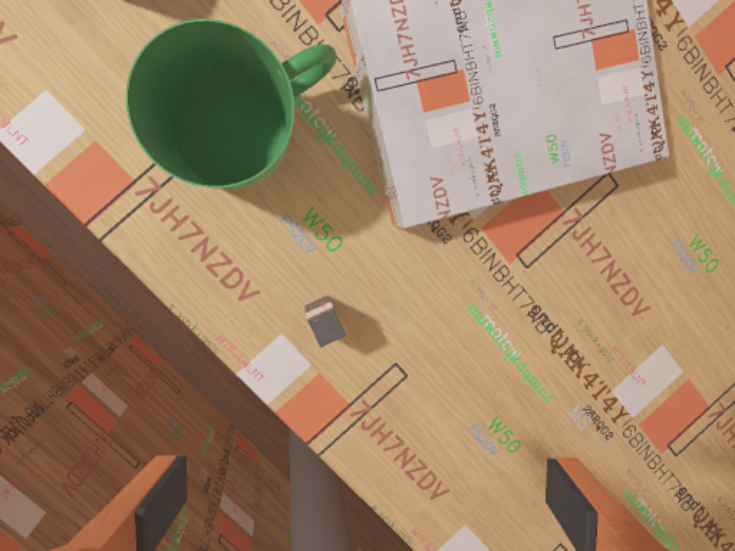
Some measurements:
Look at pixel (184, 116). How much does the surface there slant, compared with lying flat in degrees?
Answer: 0 degrees.
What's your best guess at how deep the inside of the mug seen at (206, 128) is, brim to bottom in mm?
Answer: 95 millimeters.
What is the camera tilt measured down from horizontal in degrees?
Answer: 78 degrees.
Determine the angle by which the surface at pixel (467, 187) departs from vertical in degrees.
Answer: 90 degrees.
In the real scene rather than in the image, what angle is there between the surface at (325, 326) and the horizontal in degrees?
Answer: 0 degrees.
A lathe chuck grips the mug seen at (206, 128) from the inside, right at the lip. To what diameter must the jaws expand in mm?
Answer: 80 millimeters.
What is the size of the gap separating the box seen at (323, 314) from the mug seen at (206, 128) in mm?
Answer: 92 millimeters.
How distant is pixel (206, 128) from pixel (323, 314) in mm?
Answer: 149 millimeters.
